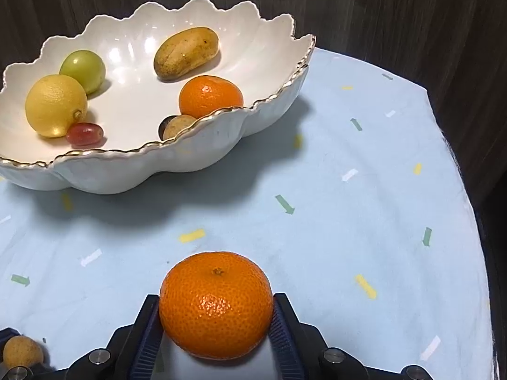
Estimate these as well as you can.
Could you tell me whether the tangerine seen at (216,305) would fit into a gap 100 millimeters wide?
Yes.
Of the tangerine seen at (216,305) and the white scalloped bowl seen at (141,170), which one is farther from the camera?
The white scalloped bowl is deeper.
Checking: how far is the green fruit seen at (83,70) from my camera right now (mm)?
225 millimeters, roughly.
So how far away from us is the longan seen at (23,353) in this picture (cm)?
Roughly 10.9 centimeters from the viewpoint.
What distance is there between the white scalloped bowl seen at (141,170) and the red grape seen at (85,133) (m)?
approx 0.096 meters
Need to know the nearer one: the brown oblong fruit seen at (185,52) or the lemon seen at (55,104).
The lemon is closer.
